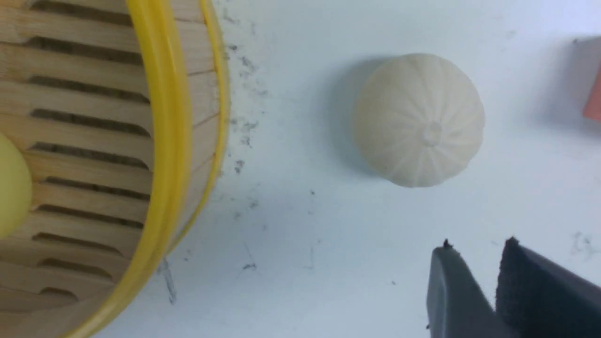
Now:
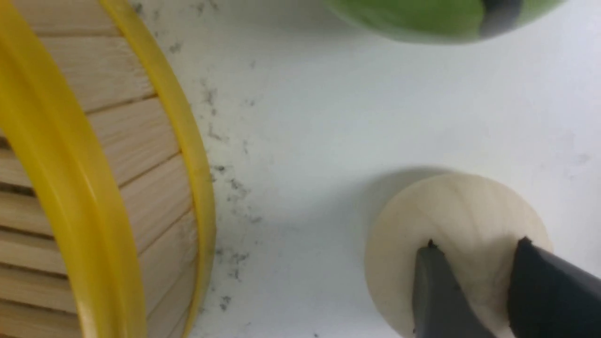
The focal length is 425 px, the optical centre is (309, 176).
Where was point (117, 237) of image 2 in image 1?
[173, 51]
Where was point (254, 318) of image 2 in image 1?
[262, 179]
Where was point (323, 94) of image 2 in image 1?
out of view
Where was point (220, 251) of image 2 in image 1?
[235, 121]
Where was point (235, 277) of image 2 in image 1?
[247, 143]
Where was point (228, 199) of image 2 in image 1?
[240, 74]
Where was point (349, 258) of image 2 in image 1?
[337, 121]
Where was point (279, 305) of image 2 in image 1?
[282, 165]
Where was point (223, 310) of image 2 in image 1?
[238, 173]
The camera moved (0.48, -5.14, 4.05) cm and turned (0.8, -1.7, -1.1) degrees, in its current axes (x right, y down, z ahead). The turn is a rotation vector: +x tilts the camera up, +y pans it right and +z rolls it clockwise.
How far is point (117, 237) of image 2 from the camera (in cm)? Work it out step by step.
In image 1: (173, 51)
Lens distortion: small
Without the rotation = (173, 51) rotated by (-0.8, 1.7, 1.1) degrees = (190, 56)
Shift in y = 56 - 237 = -181 px
Pixels from centre = 56 - 176 = -120 px
Depth = (focal length × move down - pixels from centre × move ahead) / shift = (425 × (-5.14) - (-120) × 4.05) / (-181) = (-2184.5 - (-486)) / (-181) = -1698.5 / (-181) = 9.4 cm
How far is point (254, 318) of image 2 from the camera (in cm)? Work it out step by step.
In image 1: (262, 179)
Lens distortion: small
Without the rotation = (262, 179) rotated by (-0.8, 1.7, 1.1) degrees = (275, 184)
Shift in y = 184 - 318 = -134 px
Pixels from centre = 184 - 176 = 8 px
Depth = (focal length × move down - pixels from centre × move ahead) / shift = (425 × (-5.14) - 8 × 4.05) / (-134) = (-2184.5 - 32.4) / (-134) = -2216.9 / (-134) = 16.5 cm
